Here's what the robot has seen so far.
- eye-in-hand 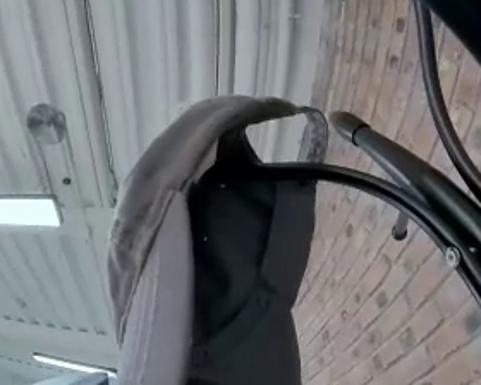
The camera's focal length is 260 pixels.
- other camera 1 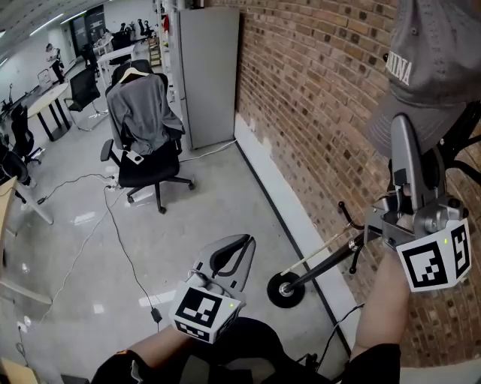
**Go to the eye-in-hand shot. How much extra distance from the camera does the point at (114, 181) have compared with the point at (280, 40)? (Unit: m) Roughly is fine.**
The range offset of the point at (114, 181) beyond the point at (280, 40) is 0.5 meters.

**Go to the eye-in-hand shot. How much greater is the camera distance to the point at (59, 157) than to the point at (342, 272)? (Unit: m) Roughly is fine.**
The distance from the camera to the point at (59, 157) minus the distance to the point at (342, 272) comes out to 0.5 meters.

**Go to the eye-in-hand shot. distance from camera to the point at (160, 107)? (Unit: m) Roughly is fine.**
Relative to the camera, the point at (160, 107) sits at a depth of 1.4 meters.

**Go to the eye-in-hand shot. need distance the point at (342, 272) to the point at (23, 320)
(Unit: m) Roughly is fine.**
The direct distance between the point at (342, 272) and the point at (23, 320) works out to 3.6 meters.

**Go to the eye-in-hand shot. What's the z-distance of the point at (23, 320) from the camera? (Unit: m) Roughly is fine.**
The point at (23, 320) has a depth from the camera of 2.2 meters.

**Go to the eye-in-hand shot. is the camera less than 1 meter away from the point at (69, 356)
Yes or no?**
no

